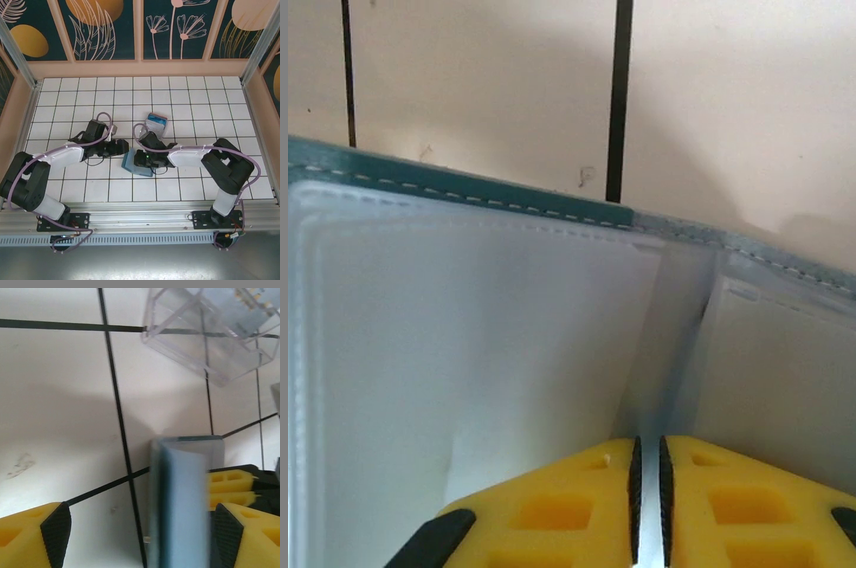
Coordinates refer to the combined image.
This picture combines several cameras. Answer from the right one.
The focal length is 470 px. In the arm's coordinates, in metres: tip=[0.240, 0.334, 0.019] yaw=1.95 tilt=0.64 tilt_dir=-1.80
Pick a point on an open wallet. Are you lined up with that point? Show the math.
Open wallet: pixel (465, 355)
Where the gripper would land if lowered vertically: (652, 461)
Error right in the picture ≈ -0.015 m
Error up in the picture ≈ 0.027 m
Picture right, in the arm's axes = (cos(yaw), sin(yaw)) = (cos(1.95), sin(1.95)) = (-0.370, 0.929)
Picture up, in the arm's axes = (-sin(yaw), cos(yaw)) = (-0.929, -0.370)
Move = error right × picture right + error up × picture up = -0.015 × (-0.370, 0.929) + 0.027 × (-0.929, -0.370) = (-0.020, -0.024) m
Goal = tip + move = (0.240, 0.334) + (-0.020, -0.024) = (0.220, 0.310) m
Length of the move = √((-0.020)² + (-0.024)²) = 0.031 m
Lined up (within 0.02 m)? 0.031 ≥ 0.02, so no
